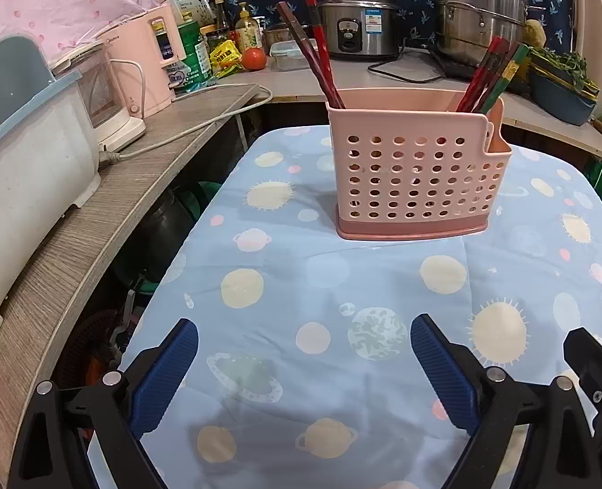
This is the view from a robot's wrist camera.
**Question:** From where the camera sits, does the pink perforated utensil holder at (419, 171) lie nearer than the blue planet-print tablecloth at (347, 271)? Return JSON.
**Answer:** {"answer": true}

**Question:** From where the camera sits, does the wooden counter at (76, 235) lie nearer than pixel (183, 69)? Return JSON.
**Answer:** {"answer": true}

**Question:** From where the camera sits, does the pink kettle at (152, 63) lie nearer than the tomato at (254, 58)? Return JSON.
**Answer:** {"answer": true}

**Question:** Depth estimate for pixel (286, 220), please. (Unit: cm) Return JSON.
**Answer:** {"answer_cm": 32.7}

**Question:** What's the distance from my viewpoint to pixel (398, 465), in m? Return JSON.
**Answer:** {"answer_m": 0.148}

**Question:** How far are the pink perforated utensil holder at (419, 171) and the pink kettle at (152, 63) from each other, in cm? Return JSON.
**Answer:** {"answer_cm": 57.8}

